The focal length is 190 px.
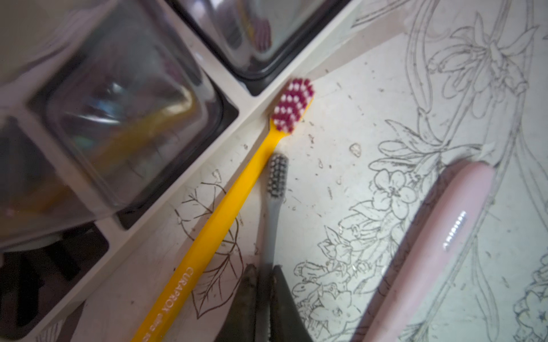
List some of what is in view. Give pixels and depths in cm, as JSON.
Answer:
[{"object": "grey toothbrush", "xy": [274, 204], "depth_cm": 9.3}, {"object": "tabletop", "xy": [341, 118], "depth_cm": 9.6}]

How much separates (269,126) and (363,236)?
0.069 meters

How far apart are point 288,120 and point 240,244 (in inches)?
2.43

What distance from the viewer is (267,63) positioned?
80 mm

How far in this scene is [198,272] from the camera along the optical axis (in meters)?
0.093

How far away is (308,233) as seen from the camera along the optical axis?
0.315 ft

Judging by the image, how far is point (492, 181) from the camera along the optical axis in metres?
0.093

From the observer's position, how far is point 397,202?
9.4 cm

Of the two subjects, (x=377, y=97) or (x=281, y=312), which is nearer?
(x=281, y=312)

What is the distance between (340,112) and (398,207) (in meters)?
0.052

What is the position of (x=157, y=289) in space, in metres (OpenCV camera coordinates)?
(-0.055, 0.059, 0.099)

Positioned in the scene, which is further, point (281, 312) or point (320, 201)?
point (320, 201)

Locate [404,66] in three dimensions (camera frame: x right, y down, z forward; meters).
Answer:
(0.069, -0.047, 0.095)

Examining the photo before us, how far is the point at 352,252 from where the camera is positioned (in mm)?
95

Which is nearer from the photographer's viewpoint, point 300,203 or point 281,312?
point 281,312

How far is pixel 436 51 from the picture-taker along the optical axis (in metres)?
0.094

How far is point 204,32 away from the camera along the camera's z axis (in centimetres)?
7.9
